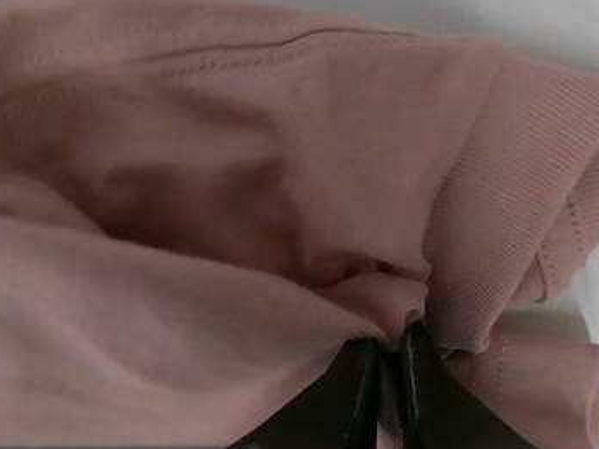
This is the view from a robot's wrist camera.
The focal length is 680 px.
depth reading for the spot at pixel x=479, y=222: 135 mm
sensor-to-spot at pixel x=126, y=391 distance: 152 mm
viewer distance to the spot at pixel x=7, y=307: 152 mm
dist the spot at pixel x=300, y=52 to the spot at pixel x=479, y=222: 50 mm
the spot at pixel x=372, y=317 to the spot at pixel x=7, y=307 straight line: 78 mm
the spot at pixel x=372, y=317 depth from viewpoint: 138 mm
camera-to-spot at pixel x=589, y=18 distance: 132 mm
